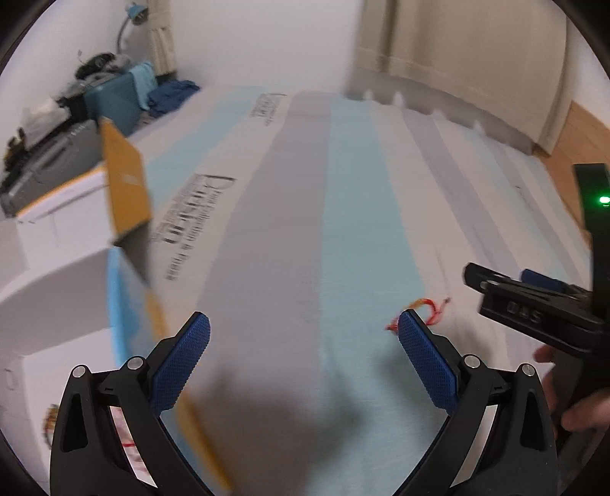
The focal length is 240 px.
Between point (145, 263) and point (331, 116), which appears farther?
point (331, 116)

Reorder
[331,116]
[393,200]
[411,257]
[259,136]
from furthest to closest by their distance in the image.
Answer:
[331,116], [259,136], [393,200], [411,257]

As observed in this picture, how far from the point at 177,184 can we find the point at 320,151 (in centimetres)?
35.3

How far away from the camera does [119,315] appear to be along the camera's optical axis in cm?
12.9

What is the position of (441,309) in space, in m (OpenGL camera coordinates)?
(0.193, -0.082, -0.281)

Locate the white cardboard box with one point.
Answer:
(57, 267)

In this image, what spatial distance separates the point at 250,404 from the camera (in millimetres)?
197

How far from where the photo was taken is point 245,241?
34.1cm

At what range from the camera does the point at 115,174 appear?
0.176 metres

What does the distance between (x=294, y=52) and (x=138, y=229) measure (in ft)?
3.127

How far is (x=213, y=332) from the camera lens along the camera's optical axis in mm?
243

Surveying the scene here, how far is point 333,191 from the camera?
0.447 m

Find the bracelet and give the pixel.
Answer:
(435, 311)

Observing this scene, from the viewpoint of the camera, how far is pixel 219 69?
803 mm

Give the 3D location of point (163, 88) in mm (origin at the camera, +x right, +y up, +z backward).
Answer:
(-623, 722, -718)

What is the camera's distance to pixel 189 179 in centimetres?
44.8

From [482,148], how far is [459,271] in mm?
825

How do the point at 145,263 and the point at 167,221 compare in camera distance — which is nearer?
the point at 145,263

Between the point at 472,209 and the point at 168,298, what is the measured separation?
65.4 cm
